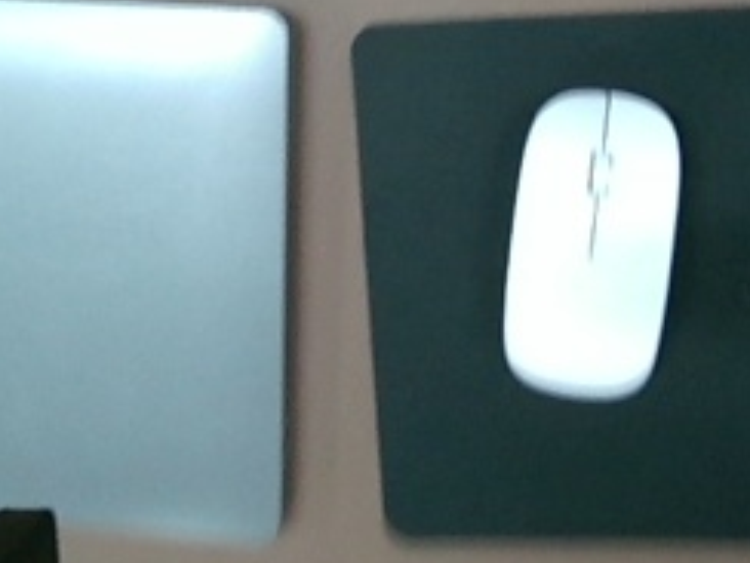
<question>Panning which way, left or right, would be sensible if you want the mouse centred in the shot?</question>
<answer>right</answer>
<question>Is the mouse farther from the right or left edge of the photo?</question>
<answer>left</answer>
